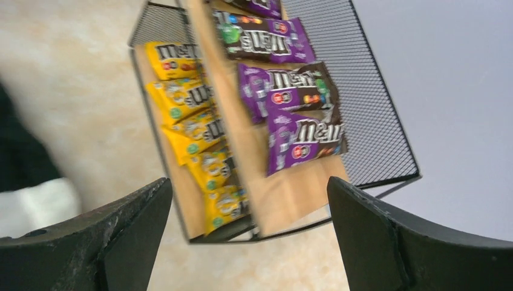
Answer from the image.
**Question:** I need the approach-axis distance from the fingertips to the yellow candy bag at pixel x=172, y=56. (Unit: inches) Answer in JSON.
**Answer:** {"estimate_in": 10.7}

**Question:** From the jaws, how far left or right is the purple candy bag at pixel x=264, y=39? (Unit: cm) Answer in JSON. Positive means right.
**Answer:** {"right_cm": 1.3}

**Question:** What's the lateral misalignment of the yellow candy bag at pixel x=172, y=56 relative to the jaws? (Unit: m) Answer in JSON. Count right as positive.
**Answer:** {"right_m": -0.121}

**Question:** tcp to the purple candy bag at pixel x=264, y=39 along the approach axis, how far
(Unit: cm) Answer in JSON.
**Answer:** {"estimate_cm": 18.8}

